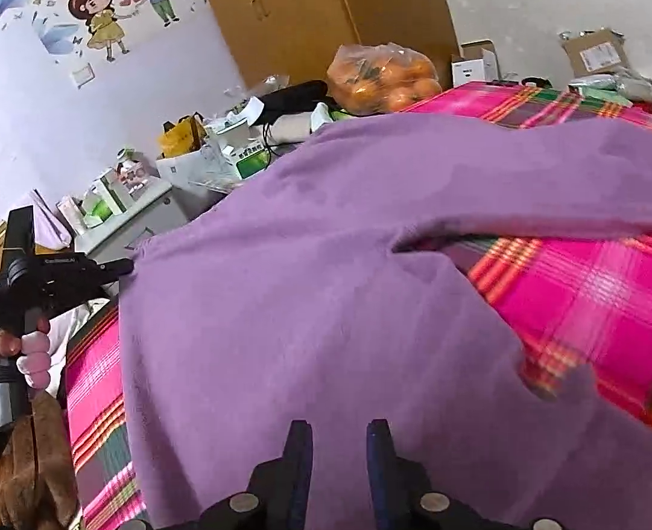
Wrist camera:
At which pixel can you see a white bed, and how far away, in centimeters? This photo doesn't show any white bed.
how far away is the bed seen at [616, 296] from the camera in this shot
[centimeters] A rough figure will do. 17 cm from the camera.
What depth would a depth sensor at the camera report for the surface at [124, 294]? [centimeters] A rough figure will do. Somewhere near 35 cm.
